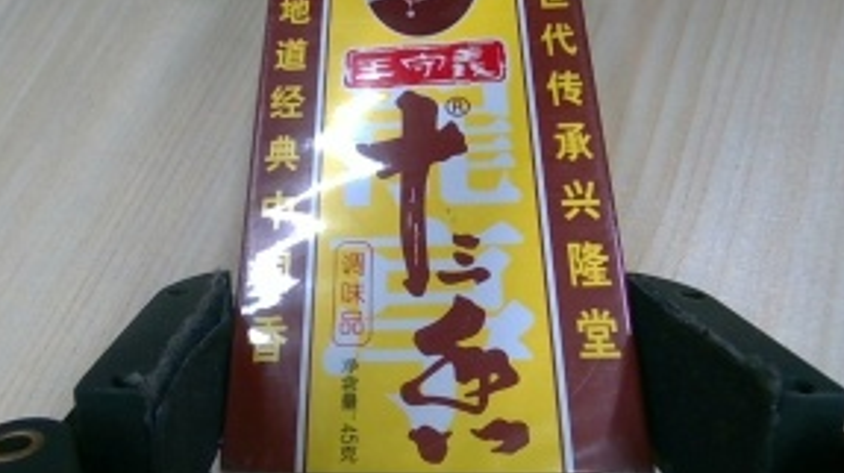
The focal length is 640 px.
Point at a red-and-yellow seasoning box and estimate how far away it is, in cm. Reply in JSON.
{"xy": [430, 201], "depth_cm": 8.8}
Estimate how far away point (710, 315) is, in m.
0.077
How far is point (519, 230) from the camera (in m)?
0.090
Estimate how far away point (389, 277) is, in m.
0.084
